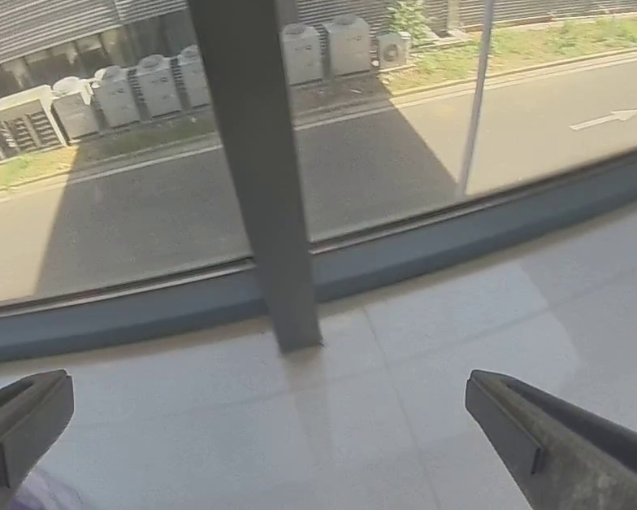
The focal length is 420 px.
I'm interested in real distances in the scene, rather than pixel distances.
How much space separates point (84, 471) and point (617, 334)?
0.795 meters

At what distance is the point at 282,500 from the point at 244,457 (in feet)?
0.246

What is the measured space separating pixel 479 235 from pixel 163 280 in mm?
519

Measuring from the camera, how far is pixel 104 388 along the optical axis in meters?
0.605

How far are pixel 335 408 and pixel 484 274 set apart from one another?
1.043 feet

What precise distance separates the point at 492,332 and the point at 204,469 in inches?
17.52

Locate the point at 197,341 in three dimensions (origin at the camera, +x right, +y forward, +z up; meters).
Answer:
(-0.187, 0.653, -0.139)

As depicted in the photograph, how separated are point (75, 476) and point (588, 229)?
0.912 meters

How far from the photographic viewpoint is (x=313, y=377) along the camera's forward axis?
607mm

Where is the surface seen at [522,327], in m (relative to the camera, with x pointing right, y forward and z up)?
(0.305, 0.615, -0.114)

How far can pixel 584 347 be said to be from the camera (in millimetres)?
581

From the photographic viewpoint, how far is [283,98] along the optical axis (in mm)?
342

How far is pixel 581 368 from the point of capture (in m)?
0.562

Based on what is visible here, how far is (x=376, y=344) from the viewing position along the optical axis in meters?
0.629

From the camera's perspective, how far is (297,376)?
610mm

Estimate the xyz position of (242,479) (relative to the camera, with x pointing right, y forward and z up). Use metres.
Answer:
(-0.092, 0.524, -0.294)

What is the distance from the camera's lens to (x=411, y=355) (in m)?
0.612

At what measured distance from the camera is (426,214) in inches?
27.51
